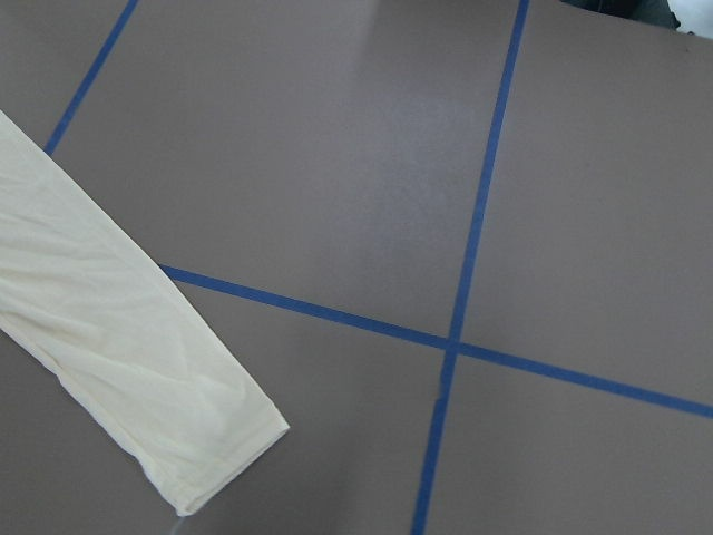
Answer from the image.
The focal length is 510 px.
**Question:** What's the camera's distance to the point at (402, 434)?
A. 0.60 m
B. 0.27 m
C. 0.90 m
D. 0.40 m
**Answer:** D

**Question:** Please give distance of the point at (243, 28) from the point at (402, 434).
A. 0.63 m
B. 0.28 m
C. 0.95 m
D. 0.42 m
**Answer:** D

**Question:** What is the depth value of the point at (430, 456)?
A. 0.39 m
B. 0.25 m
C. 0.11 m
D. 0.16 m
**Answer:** A

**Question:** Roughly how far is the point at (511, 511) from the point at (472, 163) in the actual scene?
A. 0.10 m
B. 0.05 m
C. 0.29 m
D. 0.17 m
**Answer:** C

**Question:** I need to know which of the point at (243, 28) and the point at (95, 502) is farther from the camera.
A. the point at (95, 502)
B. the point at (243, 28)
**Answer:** B

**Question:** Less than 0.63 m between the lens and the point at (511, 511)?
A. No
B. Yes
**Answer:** B

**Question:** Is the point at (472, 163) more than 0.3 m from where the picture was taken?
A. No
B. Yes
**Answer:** B

